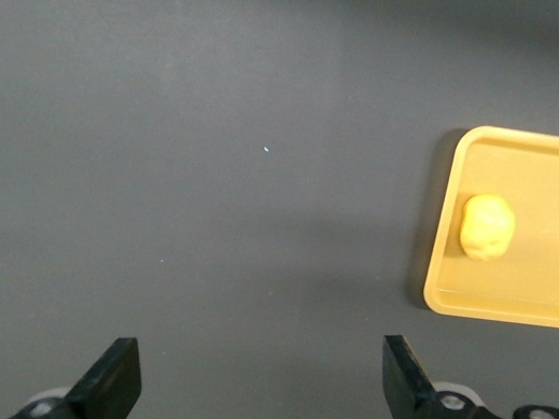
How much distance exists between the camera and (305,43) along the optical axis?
0.53 m

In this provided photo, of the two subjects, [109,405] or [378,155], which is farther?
[378,155]

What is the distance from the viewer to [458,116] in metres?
0.55

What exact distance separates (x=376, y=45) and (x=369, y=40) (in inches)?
0.42

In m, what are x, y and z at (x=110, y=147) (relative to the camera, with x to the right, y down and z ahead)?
(-0.225, -0.083, 0.559)

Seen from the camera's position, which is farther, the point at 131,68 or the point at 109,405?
the point at 131,68

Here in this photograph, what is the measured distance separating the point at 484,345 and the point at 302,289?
29.5cm

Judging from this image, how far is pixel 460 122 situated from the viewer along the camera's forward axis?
1.810 ft

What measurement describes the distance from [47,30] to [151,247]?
307 millimetres

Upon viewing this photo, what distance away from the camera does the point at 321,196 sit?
1.887 feet

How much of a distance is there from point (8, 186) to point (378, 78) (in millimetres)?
518

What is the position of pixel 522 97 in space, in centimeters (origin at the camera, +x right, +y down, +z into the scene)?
(32.5, -15.0, 54.4)

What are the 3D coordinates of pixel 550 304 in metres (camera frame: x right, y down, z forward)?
(0.404, 0.141, 0.608)

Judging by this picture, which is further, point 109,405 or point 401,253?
point 401,253

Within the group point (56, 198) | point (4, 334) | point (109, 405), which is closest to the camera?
point (109, 405)

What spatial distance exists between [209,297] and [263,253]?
0.340 ft

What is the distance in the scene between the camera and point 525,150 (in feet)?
1.82

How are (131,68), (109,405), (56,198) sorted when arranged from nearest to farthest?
(109,405) < (131,68) < (56,198)

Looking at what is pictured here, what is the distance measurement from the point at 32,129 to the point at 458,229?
593 mm

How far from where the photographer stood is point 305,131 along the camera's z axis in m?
0.56

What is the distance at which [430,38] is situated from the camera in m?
0.53

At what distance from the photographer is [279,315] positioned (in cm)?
61.6

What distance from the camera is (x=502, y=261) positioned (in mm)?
592
